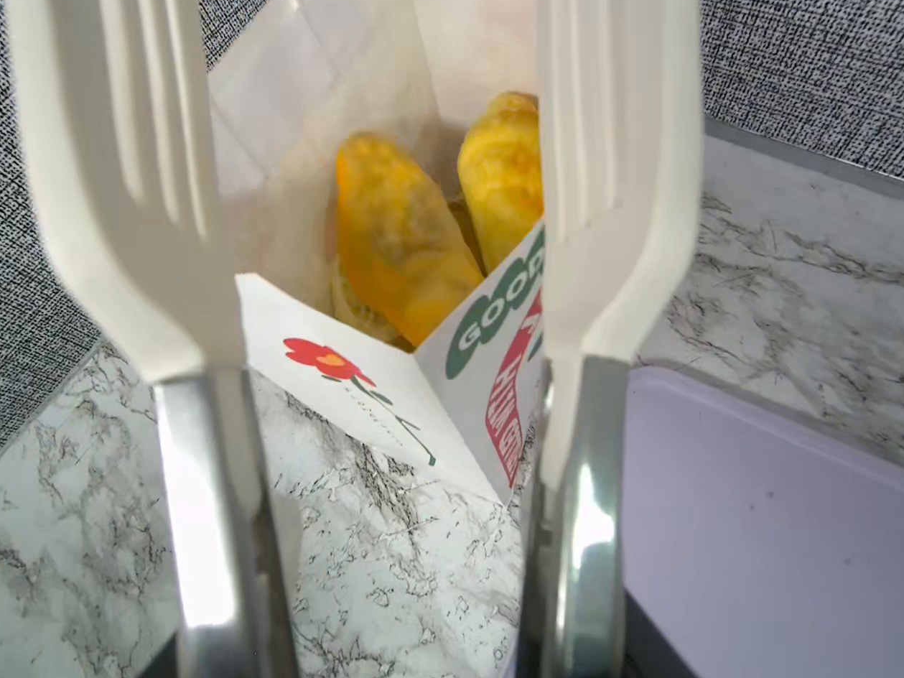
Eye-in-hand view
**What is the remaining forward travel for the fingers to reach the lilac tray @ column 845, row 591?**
10.5 cm

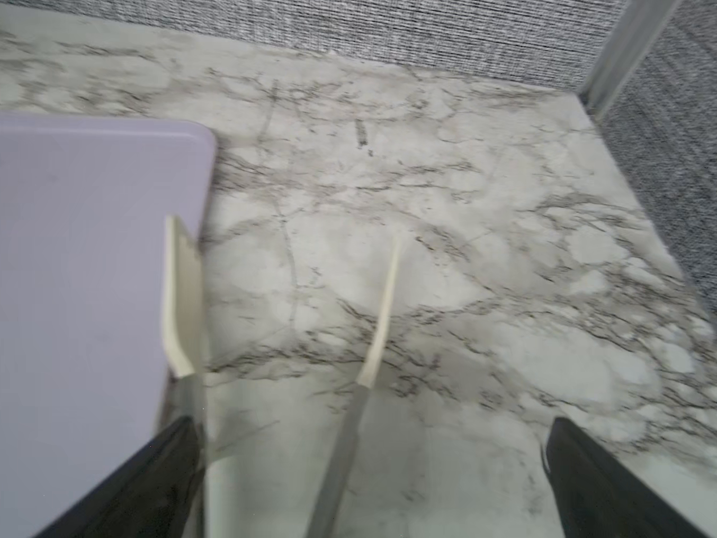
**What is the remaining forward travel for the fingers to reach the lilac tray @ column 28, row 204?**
17.6 cm

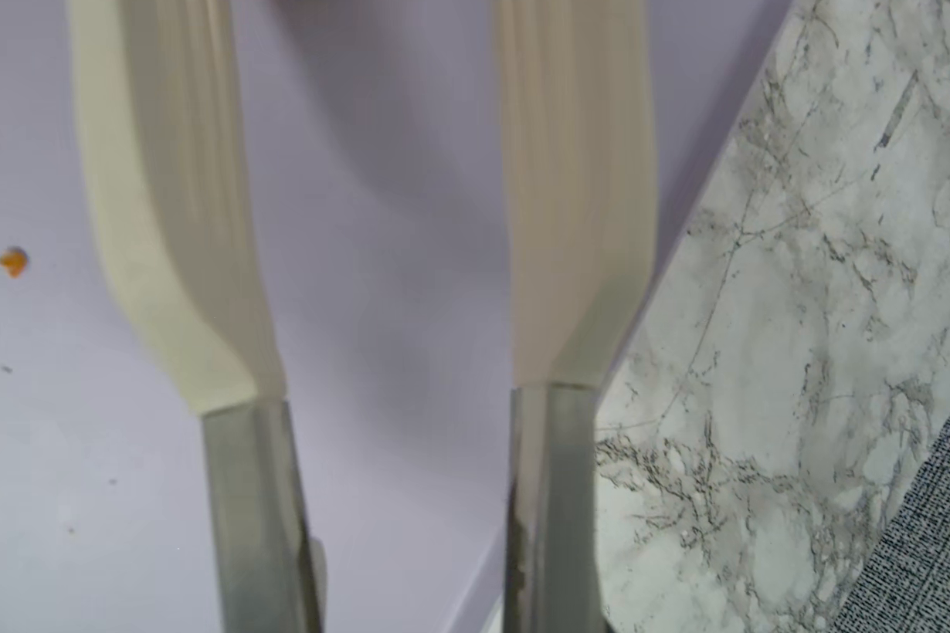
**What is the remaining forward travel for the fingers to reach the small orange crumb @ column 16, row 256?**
4.4 cm

